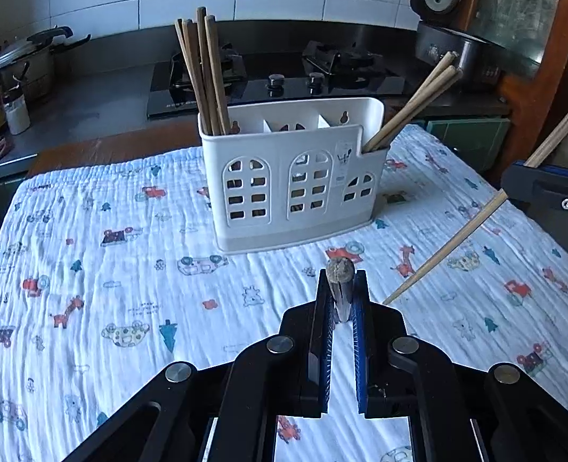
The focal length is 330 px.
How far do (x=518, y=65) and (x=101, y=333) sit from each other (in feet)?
4.47

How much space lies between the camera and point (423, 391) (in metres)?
0.06

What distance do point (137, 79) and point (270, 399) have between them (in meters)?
0.97

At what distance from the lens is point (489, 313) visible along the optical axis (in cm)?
29.4

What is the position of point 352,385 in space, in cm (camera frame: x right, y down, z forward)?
(5.2, 13.0, 25.0)

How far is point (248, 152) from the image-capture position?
10.94 inches

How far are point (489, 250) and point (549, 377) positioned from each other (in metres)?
0.19

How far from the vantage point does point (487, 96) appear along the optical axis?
899 mm

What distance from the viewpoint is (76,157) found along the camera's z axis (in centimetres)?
49.4

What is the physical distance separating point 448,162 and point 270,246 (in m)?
0.37

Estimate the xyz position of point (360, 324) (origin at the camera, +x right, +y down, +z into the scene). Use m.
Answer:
(0.021, 0.027, 0.088)

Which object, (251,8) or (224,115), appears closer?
(224,115)

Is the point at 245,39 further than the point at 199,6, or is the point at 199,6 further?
the point at 245,39

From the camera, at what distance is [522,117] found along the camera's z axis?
861mm

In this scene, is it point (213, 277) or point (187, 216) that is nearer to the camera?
point (213, 277)

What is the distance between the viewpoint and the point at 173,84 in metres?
0.74

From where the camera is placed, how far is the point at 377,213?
41.3 centimetres

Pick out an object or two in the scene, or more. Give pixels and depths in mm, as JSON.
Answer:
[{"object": "holder", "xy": [292, 178], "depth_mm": 308}]
